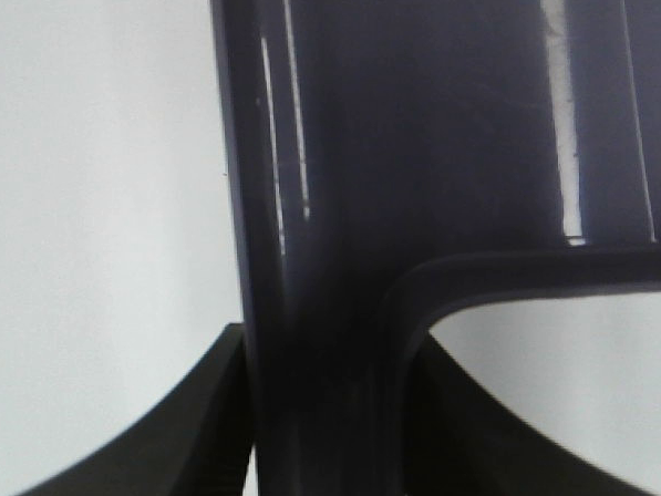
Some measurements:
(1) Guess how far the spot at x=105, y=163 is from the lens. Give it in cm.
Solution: 21.0 cm
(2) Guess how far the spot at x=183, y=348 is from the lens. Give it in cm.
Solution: 21.9 cm
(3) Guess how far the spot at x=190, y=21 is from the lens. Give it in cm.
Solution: 20.1 cm
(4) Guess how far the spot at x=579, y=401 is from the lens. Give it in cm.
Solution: 21.3 cm
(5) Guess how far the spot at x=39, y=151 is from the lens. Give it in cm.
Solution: 21.0 cm
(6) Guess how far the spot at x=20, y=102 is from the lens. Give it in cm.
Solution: 20.8 cm
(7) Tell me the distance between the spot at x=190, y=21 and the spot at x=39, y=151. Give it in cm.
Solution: 7.7 cm
